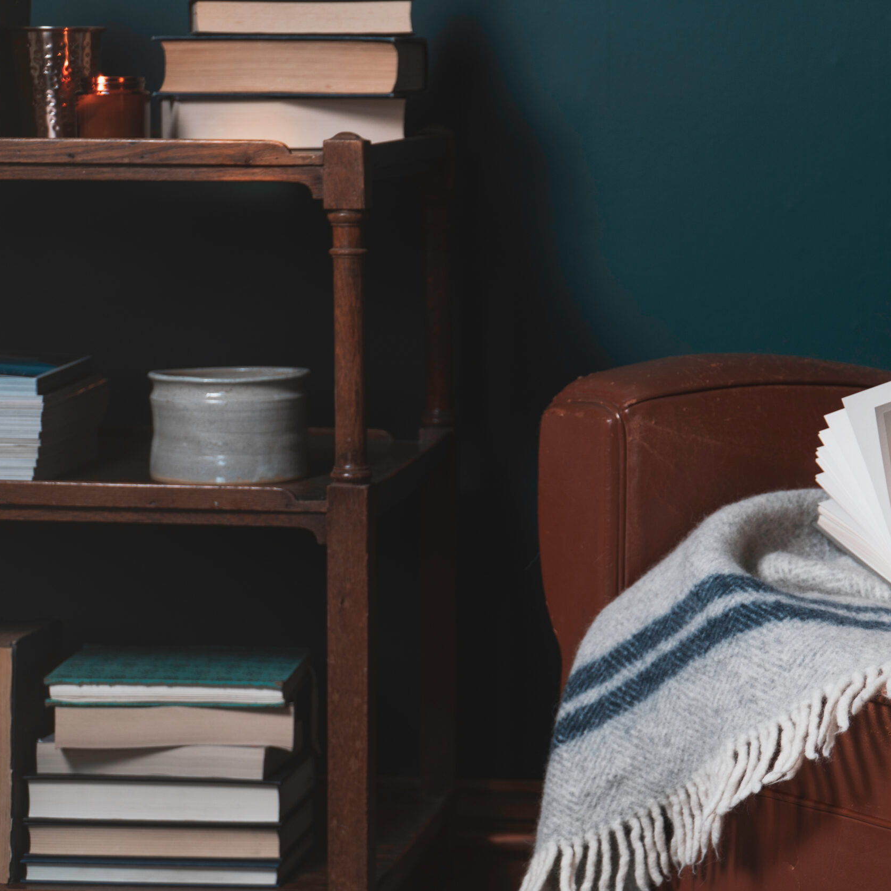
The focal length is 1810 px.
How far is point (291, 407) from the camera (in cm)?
151.8
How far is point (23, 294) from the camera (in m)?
1.813
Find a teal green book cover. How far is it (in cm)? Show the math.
Location: (185, 668)
Endpoints: (46, 676), (304, 668)
Size in the image = sqrt((304 - 46)^2 + (676 - 668)^2) = 258 px
Real size ≈ 22.3 cm
Distance from the camera = focal length * real size / size in the image = 1810 * 22.3 / 258 = 156.4 cm
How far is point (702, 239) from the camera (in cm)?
181.8
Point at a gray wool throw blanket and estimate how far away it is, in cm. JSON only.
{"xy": [734, 689], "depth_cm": 121.9}
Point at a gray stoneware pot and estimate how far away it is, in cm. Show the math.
Location: (228, 425)
Endpoints: (155, 428), (304, 422)
Size in the image = sqrt((304 - 155)^2 + (428 - 422)^2) = 149 px
Real size ≈ 12.3 cm
Distance from the camera = focal length * real size / size in the image = 1810 * 12.3 / 149 = 149.4 cm
